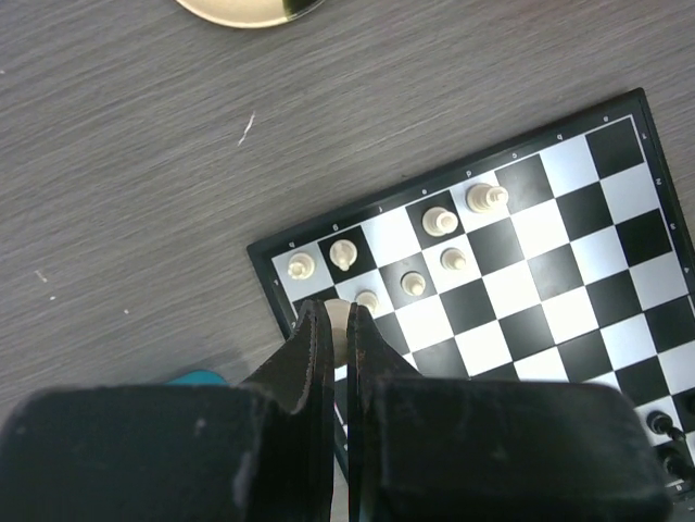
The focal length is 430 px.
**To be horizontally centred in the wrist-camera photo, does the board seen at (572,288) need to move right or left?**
left

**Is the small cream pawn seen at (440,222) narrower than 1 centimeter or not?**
No

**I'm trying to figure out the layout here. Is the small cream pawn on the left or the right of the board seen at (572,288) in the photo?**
left

